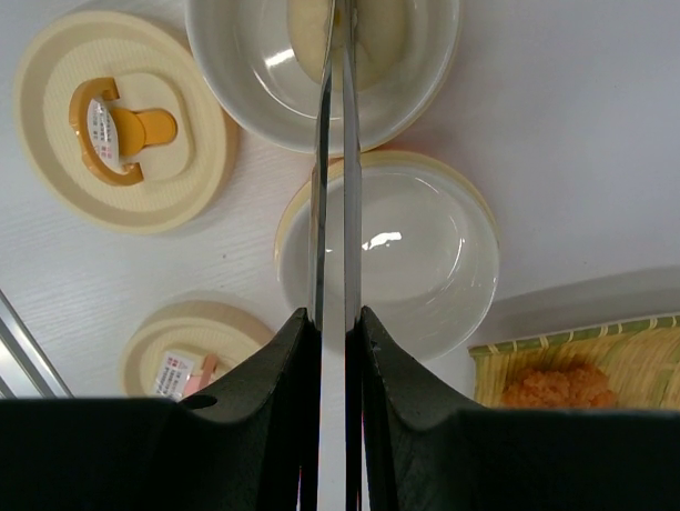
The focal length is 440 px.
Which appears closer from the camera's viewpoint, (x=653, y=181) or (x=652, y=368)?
(x=653, y=181)

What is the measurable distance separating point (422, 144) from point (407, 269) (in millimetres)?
72

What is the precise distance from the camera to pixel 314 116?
0.705 ft

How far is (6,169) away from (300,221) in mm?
193

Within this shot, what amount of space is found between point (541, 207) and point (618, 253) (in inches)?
2.33

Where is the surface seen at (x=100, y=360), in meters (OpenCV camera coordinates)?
(-0.171, 0.075, 0.309)

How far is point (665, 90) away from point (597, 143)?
4.0cm

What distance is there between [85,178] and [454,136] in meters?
0.207

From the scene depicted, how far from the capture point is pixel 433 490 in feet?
0.151

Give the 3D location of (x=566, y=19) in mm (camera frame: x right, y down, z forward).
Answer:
(112, -117, 212)

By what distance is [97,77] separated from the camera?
0.222m

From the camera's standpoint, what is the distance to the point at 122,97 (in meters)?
0.221

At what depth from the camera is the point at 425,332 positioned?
0.244m

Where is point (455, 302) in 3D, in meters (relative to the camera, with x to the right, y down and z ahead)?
(0.064, 0.026, 0.241)

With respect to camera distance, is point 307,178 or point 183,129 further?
point 307,178

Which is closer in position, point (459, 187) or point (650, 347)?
point (459, 187)

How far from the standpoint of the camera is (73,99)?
0.199 meters

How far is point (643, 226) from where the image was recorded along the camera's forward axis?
0.252 meters

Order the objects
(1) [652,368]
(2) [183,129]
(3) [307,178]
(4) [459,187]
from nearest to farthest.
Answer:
(4) [459,187], (2) [183,129], (3) [307,178], (1) [652,368]

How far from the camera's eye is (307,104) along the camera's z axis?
0.710 feet

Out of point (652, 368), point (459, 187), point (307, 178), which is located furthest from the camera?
point (652, 368)

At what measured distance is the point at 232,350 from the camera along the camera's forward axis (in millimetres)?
284

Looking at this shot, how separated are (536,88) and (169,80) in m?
0.190
